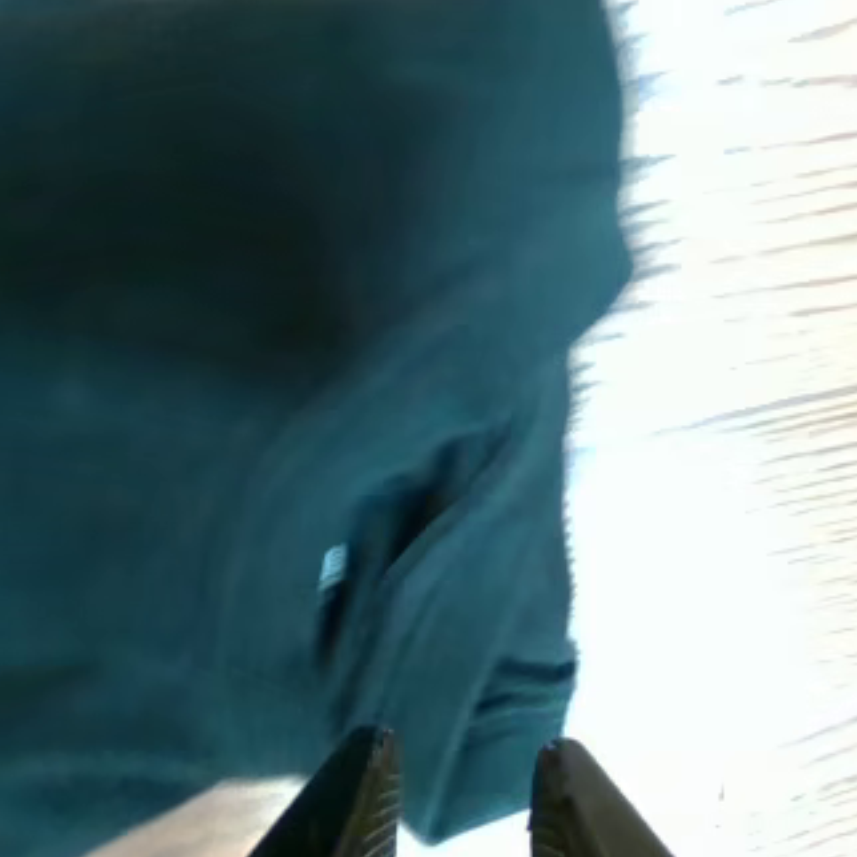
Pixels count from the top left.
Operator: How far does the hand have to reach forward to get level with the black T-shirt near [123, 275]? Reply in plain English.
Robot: To be level with the black T-shirt near [123, 275], the gripper must still advance 95 mm.
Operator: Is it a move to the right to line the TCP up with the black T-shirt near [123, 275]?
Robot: No
